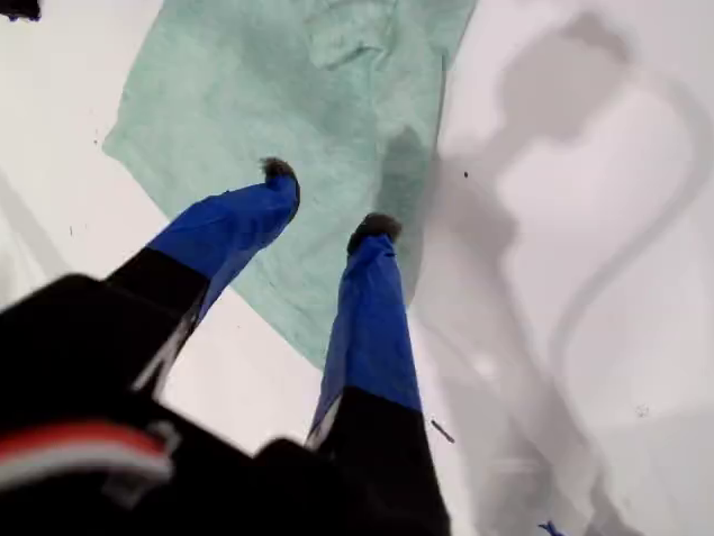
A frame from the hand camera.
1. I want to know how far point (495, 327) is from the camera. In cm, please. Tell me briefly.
Relative to the camera, point (495, 327) sits at a depth of 28.5 centimeters.
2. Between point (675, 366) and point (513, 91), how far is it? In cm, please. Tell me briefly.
The real-world distance between point (513, 91) and point (675, 366) is approximately 14.3 centimeters.
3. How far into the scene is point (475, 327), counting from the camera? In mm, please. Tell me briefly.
In this image, the depth of point (475, 327) is roughly 290 millimeters.
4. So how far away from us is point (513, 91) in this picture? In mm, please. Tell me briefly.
From the viewpoint of this photo, point (513, 91) is 254 millimeters away.
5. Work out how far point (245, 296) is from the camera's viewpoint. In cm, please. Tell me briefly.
From the lens, point (245, 296) is about 37.1 centimeters away.
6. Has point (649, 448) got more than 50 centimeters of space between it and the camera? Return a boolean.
false
